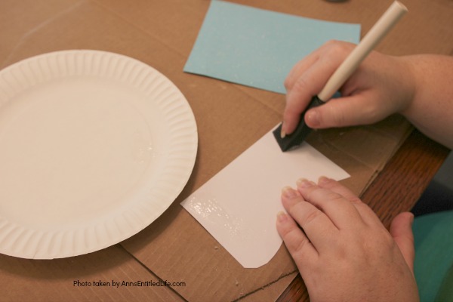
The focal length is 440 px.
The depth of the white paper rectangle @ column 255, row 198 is 37.8 centimeters.
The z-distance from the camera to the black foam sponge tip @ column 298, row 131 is 39.0 centimeters.
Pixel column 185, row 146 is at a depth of 37.8 centimeters.
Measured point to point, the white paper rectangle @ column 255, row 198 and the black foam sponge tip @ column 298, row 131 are 7.1 centimeters apart.
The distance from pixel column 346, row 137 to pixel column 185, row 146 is 15.5 centimeters.
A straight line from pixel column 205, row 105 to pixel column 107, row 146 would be 10.2 centimeters long.
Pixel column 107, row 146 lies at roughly 38.4 centimeters from the camera.
